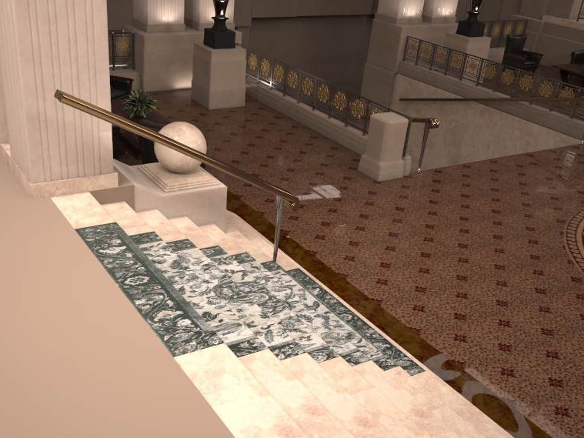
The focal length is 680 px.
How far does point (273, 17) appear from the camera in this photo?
2167cm

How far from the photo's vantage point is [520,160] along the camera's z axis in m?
10.7

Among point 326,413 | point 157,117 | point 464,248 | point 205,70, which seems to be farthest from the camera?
point 205,70

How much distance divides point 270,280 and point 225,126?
5658 millimetres

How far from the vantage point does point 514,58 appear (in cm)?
1608

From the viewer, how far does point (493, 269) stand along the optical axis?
7.27 meters

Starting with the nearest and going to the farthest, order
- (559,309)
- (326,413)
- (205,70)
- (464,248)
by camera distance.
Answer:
(326,413) < (559,309) < (464,248) < (205,70)

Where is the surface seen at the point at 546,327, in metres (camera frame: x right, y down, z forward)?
(2.35, 1.01, 6.31)

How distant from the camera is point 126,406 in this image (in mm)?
3368

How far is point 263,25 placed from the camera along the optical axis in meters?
21.6

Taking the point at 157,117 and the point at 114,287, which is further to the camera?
the point at 157,117

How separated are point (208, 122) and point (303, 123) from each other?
1558mm

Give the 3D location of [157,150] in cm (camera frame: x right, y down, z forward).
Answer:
(-127, -64, 643)

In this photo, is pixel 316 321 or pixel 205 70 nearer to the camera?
pixel 316 321

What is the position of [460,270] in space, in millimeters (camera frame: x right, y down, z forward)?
(1766, 546, 7180)

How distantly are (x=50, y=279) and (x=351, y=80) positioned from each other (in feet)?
68.6

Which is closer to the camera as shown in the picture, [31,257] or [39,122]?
[31,257]

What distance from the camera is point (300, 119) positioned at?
1145 cm

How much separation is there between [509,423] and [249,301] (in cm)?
214

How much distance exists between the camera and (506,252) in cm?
767

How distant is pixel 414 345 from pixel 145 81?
8.23m

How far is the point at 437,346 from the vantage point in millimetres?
5843

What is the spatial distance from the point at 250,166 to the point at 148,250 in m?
4.35
